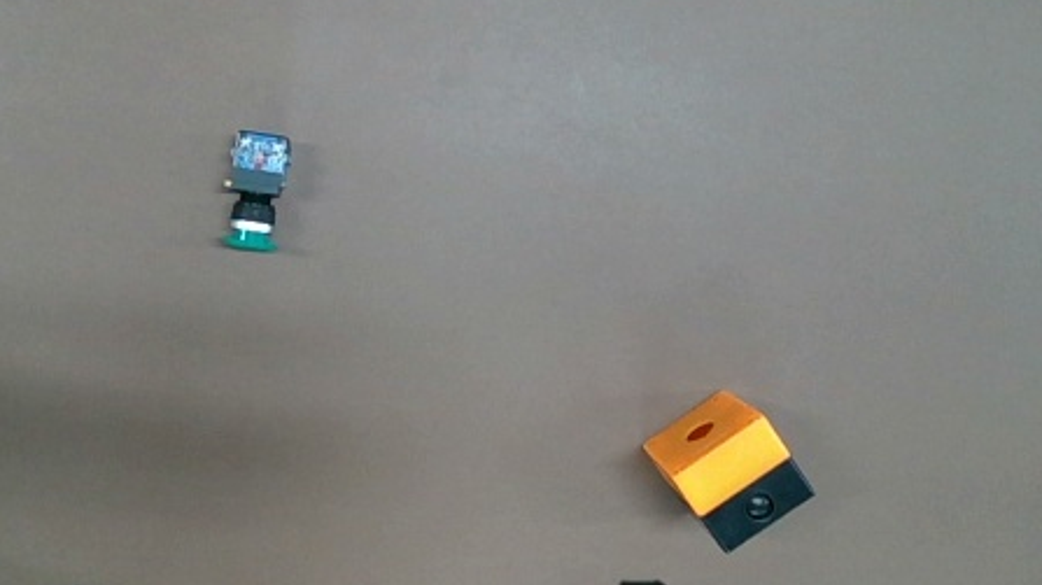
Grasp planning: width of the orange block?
7.3 centimeters.
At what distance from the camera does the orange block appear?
57.8 centimeters.
